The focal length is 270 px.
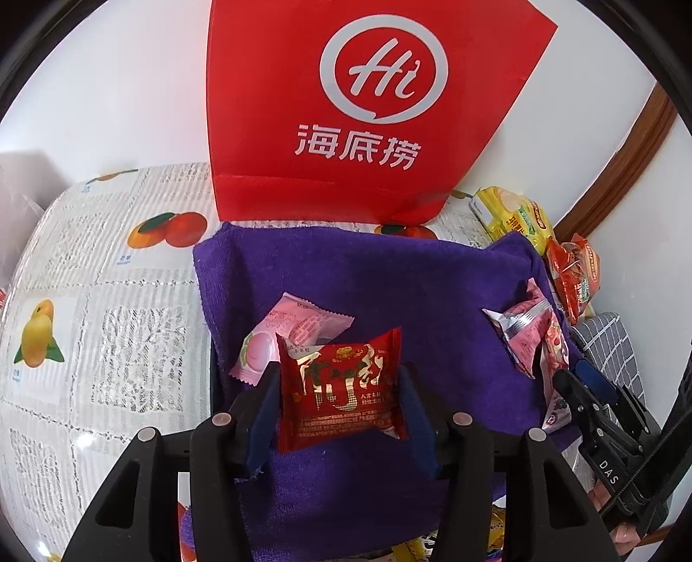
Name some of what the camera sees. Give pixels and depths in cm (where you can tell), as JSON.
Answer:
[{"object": "purple towel", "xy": [367, 277], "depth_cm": 20.8}, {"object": "lace-covered desk", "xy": [99, 268]}, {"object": "red snack packet", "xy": [341, 389], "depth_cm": 10.5}, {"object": "pink wrapped snack", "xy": [287, 333]}, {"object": "red paper bag", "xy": [346, 108], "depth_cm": 14.2}]

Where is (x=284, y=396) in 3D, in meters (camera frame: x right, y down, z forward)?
(-0.023, 0.040, 0.103)

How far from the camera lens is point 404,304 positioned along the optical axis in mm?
211

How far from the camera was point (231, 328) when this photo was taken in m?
0.146

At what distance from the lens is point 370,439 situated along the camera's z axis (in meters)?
0.152

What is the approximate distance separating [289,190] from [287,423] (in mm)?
176

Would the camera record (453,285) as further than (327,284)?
Yes

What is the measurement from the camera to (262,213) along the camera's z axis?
0.222m

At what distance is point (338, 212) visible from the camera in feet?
0.771

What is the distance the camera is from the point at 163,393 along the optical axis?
135 mm

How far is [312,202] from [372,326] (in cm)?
11.7

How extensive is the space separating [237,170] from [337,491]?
23.3cm

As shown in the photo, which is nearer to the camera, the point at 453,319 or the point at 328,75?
the point at 328,75

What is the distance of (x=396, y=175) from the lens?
0.661 feet

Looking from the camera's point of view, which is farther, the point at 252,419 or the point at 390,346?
the point at 390,346

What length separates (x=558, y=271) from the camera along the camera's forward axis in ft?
0.933

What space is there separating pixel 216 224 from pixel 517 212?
352 millimetres

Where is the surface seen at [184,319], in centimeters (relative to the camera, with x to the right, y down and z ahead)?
(-11.0, 1.4, 16.4)
